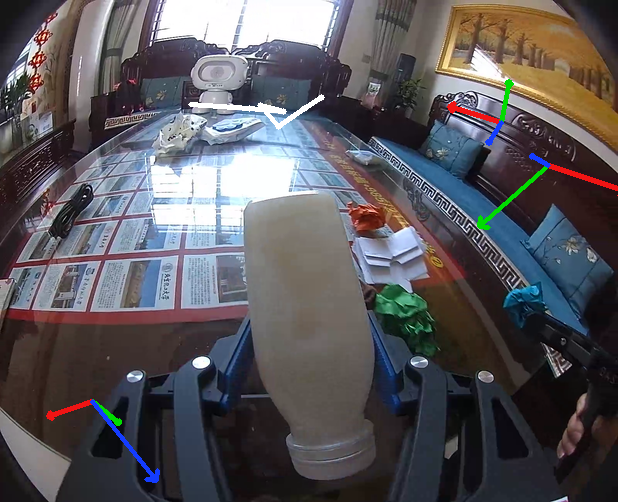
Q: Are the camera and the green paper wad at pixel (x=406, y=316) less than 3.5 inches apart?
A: no
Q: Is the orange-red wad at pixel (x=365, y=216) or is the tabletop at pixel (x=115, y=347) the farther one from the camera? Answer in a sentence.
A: The orange-red wad is further away.
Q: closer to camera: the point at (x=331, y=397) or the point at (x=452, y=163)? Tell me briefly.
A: The point at (x=331, y=397), I think.
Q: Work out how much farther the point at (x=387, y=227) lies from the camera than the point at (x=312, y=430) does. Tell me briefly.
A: Roughly 11.9 inches farther from the camera.
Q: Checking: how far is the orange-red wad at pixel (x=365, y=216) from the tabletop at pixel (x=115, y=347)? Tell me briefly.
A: approx 13.1 inches
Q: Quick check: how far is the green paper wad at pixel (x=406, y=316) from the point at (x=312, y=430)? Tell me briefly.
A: Around 5.9 inches, point to point.
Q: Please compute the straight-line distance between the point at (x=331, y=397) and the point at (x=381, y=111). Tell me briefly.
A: roughly 71.2 inches
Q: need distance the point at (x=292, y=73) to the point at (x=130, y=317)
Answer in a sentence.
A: I get 90.1 inches.
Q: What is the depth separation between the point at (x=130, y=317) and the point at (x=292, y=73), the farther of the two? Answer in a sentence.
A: It's 59.3 inches farther away.
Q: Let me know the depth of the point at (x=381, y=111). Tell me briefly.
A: Looks like 55.8 inches.
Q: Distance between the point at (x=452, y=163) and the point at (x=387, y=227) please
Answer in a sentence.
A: The distance is about 54.0 inches.
